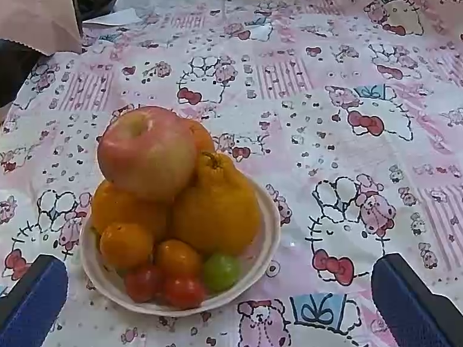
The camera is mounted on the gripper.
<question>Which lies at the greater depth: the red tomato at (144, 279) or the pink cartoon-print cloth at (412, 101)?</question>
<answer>pink cartoon-print cloth</answer>
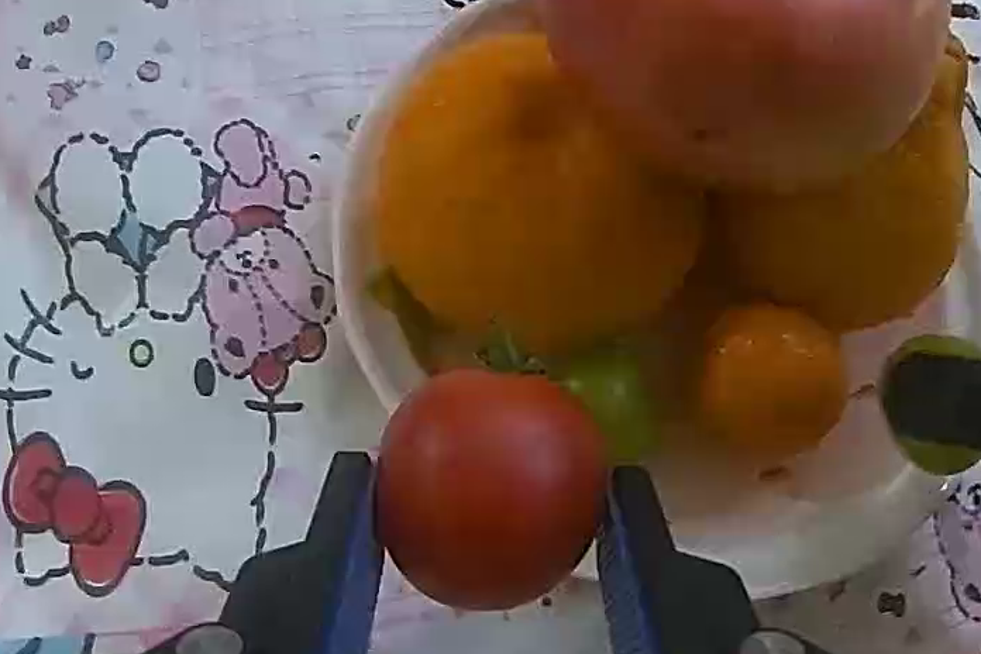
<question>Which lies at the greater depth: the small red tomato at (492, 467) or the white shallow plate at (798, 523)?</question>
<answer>white shallow plate</answer>
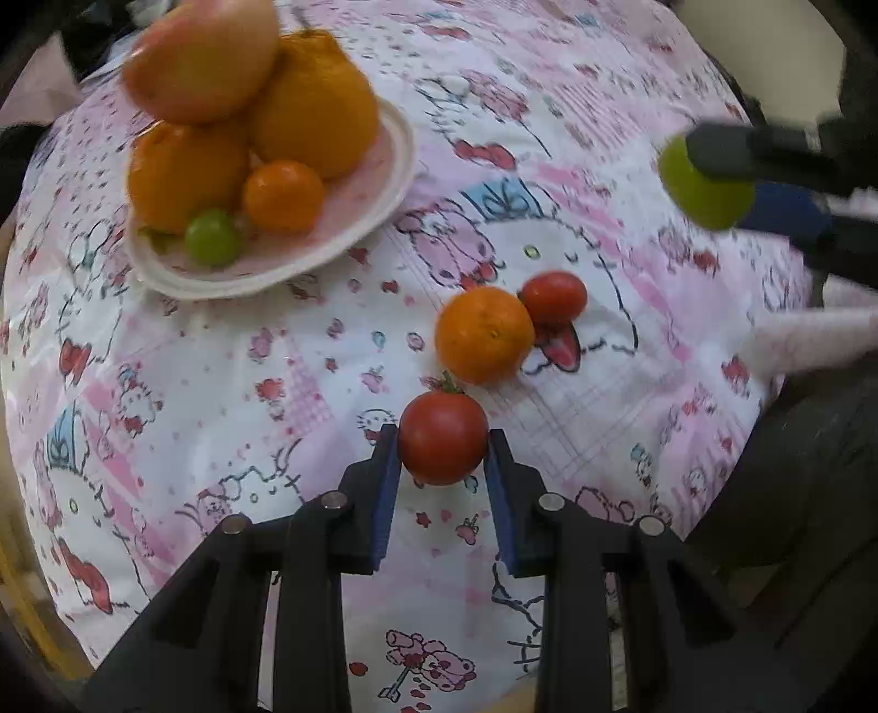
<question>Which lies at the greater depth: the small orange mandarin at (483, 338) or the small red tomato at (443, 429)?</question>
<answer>small orange mandarin</answer>
